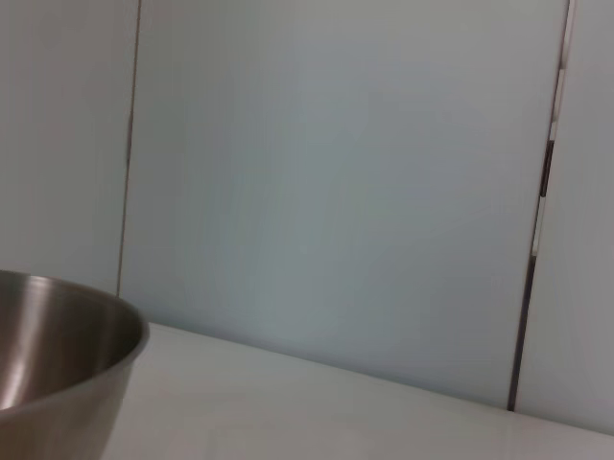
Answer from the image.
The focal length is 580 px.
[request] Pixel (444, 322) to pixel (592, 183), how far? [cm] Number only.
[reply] 15.7
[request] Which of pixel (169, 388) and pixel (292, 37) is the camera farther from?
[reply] pixel (292, 37)
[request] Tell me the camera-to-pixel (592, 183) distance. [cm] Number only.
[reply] 43.5
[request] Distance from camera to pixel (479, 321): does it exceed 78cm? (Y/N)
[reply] N
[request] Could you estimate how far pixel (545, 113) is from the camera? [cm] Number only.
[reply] 44.4
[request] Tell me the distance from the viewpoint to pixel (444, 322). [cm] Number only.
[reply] 48.8
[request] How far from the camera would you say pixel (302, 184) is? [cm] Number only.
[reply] 53.2
